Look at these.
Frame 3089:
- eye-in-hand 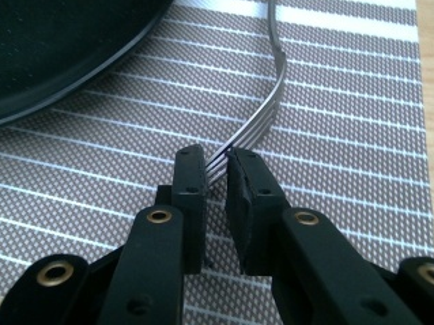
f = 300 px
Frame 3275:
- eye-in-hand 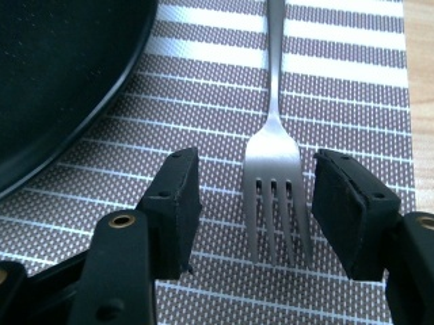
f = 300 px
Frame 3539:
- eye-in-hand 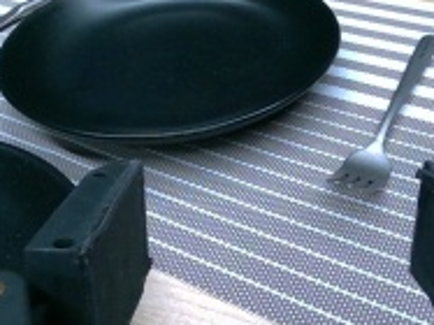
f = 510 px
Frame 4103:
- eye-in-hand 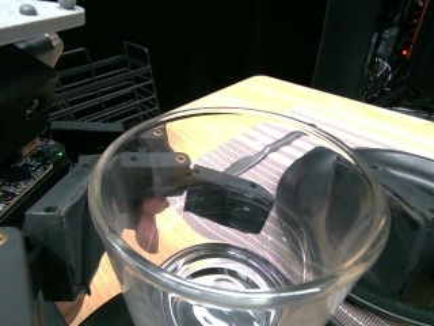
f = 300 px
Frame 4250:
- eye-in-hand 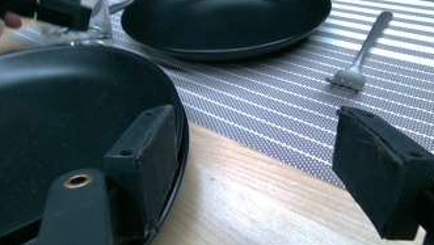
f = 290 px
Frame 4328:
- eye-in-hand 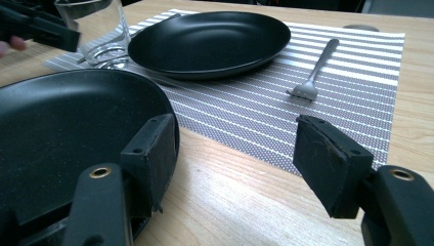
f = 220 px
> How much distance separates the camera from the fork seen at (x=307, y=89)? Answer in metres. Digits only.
0.220
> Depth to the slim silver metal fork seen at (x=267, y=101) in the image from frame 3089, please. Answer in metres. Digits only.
0.123
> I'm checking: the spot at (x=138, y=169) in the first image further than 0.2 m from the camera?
no
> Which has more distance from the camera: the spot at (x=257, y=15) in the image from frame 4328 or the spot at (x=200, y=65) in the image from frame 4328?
spot at (x=257, y=15) in the image from frame 4328
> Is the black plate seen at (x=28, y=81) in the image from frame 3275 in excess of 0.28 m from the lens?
no
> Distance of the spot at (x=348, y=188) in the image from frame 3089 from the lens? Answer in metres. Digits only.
0.122
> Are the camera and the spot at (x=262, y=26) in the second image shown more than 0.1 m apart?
yes
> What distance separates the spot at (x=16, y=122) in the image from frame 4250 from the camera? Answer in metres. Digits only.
0.191
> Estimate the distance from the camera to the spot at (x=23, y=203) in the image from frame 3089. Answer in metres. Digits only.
0.110
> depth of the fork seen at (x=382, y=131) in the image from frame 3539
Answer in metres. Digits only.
0.266
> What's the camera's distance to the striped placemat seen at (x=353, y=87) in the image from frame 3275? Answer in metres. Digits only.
0.134
